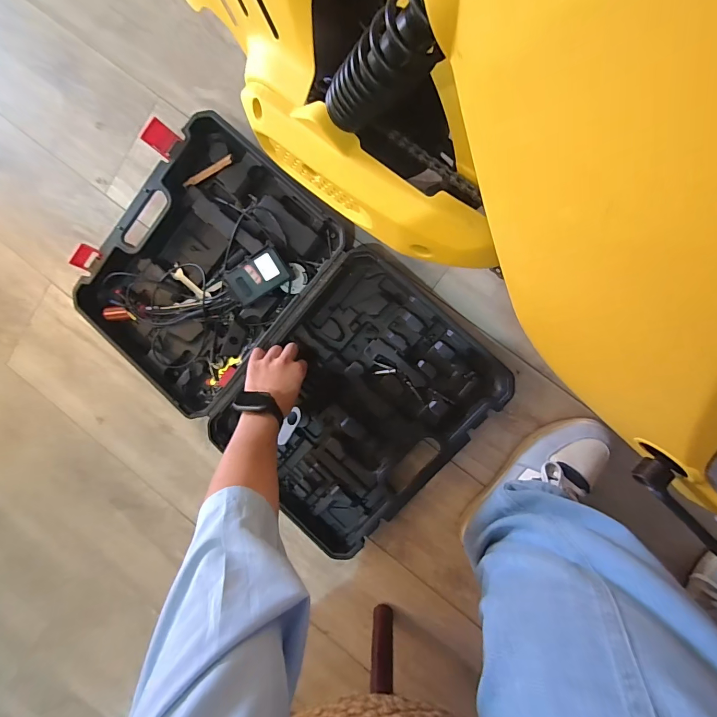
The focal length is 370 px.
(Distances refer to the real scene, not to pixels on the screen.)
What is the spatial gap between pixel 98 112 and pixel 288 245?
1.494 ft

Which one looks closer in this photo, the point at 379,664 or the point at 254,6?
the point at 254,6

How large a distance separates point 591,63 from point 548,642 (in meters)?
0.580

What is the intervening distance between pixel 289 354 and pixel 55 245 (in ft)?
1.773

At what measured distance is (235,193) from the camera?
2.049ft

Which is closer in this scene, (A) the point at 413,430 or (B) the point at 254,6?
(B) the point at 254,6

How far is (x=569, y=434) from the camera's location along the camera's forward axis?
1.784ft

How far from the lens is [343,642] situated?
2.228ft

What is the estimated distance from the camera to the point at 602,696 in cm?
19.2

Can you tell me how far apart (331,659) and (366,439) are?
1.417 feet

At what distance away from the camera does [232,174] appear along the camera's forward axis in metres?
0.618

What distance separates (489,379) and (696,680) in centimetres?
42.6

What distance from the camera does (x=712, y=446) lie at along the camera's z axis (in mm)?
255

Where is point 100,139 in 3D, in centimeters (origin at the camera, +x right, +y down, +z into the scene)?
(-47.5, -40.4, 68.6)

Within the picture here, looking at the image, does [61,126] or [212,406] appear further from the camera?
[61,126]

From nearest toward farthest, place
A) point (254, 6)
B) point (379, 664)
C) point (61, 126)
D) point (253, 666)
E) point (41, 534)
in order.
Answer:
point (253, 666), point (254, 6), point (379, 664), point (61, 126), point (41, 534)

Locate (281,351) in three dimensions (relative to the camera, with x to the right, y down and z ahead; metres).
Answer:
(-0.121, -0.011, 0.582)

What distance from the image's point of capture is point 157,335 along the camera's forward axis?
2.192 ft

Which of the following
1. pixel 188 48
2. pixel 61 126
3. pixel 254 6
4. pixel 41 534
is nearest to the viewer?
pixel 254 6

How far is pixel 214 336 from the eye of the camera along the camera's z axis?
659 millimetres

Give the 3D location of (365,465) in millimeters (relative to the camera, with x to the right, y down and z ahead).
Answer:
(11, 174, 608)

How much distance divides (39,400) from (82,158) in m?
0.481

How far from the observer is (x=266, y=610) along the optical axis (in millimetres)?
254
